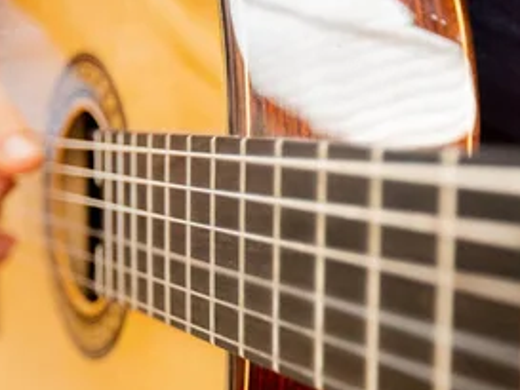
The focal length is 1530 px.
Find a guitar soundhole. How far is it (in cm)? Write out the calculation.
Position in the image: (82, 208)
Edge pixels: (79, 59), (90, 356)
Size in pixels = sqrt((90 - 79)**2 + (356 - 59)**2) = 297 px
Physical size ~ 12.5 cm
Distance = focal length * physical size / size in pixels = 1530 * 12.5 / 297 = 64.4 cm
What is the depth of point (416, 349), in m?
0.419
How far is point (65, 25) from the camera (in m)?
0.661
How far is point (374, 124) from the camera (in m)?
0.544
